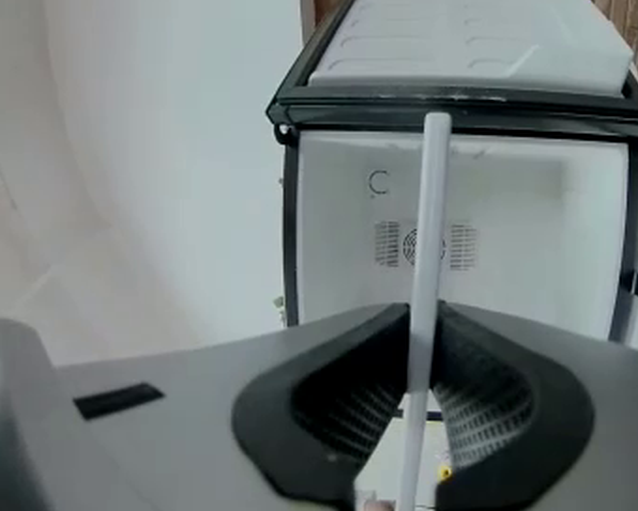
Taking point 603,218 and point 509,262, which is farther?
point 509,262

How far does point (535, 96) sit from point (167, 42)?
116.1 centimetres

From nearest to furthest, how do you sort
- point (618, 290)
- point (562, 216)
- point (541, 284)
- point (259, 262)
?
point (618, 290) → point (562, 216) → point (541, 284) → point (259, 262)

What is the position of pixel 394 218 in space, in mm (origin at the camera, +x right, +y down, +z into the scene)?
(142, -66, 530)

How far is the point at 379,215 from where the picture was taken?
1.774ft

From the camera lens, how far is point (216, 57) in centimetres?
79.7

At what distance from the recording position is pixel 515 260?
0.46 m

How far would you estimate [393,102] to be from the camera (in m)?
0.25

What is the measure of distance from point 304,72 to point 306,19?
1.737 feet

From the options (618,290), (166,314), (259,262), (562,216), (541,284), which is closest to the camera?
(618,290)

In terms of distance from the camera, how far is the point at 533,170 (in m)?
0.39

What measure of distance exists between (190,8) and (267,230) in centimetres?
85.8

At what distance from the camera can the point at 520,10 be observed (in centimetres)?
25.0

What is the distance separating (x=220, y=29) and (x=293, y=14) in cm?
27.0

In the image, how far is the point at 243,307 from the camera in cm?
176.3

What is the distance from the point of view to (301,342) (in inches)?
3.26

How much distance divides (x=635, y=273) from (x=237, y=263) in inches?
58.23

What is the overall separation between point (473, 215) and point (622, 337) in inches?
12.50

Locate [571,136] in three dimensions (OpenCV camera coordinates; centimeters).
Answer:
(27.9, -12.0, 21.4)

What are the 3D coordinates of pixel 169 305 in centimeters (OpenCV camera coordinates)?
(-111.6, 40.3, 223.9)

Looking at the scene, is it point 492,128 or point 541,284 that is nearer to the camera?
point 492,128

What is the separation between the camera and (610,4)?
29.1cm

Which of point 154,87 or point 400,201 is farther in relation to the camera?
point 154,87
